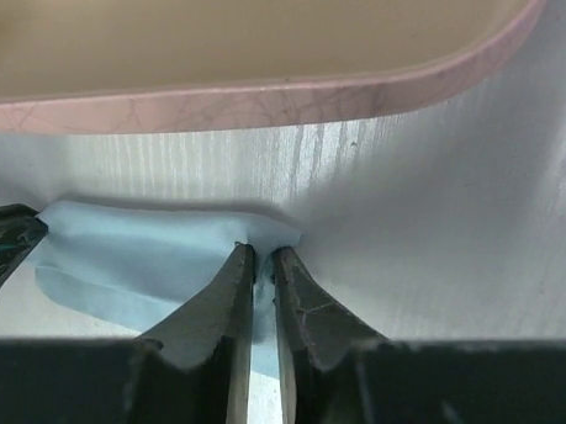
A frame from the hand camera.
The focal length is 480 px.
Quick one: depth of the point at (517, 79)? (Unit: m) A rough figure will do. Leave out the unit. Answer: 0.11
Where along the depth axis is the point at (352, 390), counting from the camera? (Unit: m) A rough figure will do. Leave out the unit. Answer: 0.04
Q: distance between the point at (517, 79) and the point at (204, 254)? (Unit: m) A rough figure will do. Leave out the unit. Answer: 0.11
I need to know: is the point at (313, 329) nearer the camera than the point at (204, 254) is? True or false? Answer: true
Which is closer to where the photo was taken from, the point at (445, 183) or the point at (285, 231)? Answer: point at (445, 183)
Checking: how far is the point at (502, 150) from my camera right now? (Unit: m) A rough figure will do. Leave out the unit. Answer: 0.11
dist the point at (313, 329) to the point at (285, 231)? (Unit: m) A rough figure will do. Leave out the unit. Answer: 0.07
